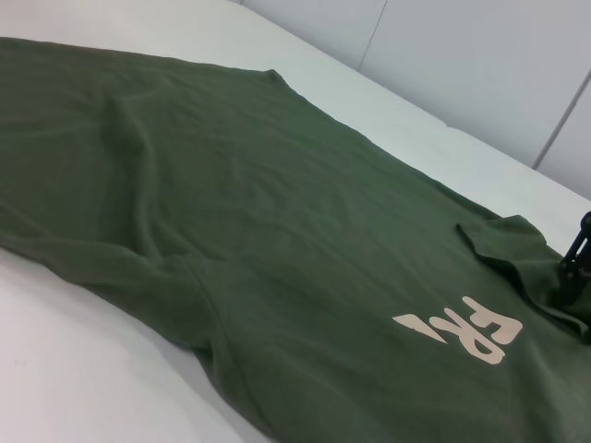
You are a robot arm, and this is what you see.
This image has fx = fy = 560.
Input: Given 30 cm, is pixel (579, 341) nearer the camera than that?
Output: No.
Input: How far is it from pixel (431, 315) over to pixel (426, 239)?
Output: I get 12.2 cm.
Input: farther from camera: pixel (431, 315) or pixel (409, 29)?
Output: The farther one is pixel (409, 29).
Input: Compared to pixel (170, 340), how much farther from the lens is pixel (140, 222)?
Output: Close to 5.8 cm.
